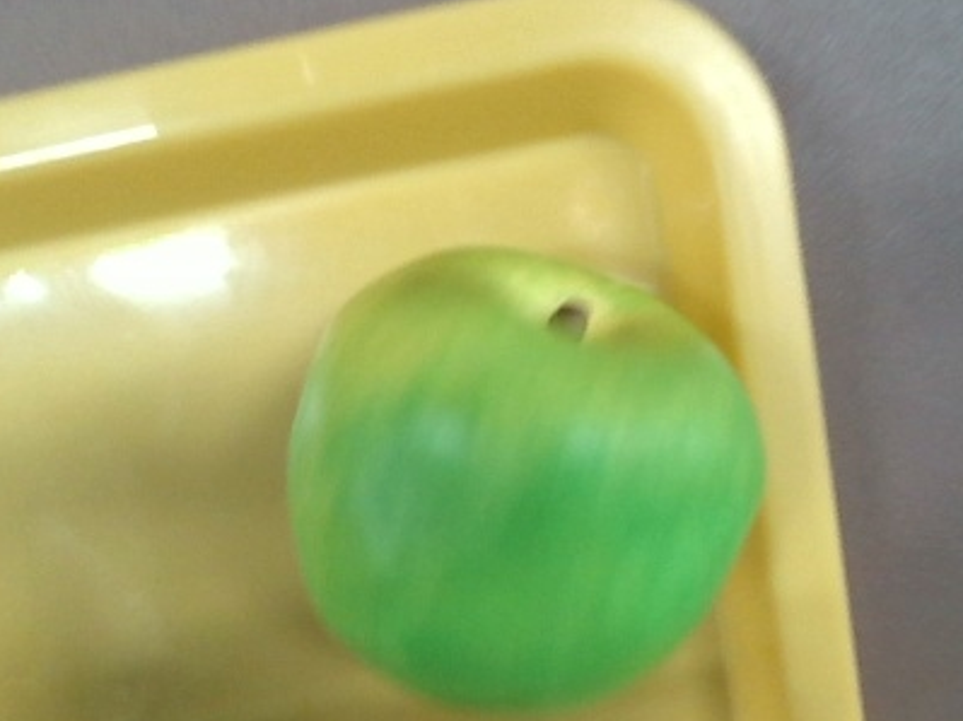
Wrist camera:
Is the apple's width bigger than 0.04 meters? Yes
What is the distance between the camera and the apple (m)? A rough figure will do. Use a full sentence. The camera depth at the apple is 0.14 meters.
